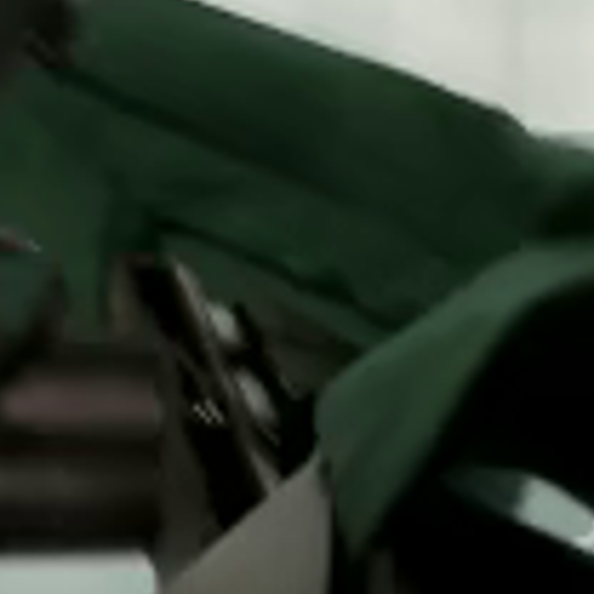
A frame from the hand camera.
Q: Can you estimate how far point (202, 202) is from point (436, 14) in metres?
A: about 0.108 m
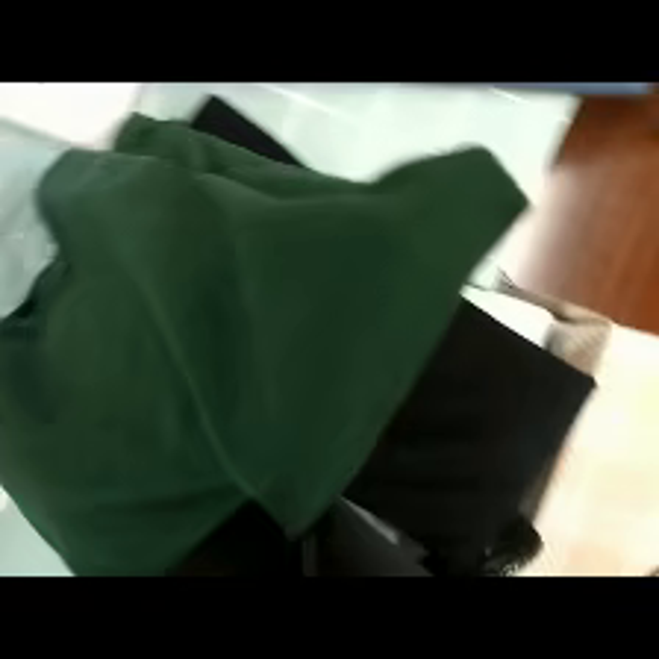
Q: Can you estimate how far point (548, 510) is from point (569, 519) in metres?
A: about 0.018 m
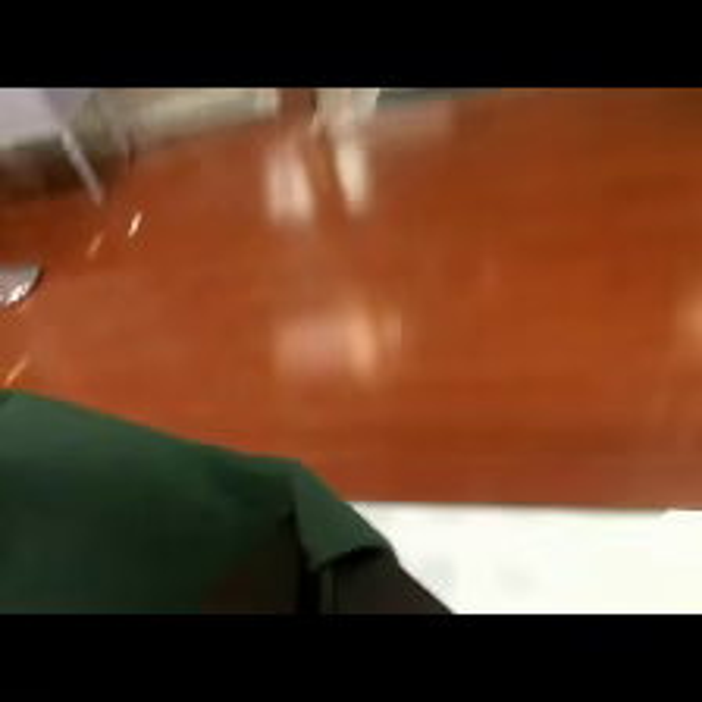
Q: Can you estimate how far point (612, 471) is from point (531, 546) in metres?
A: about 0.135 m
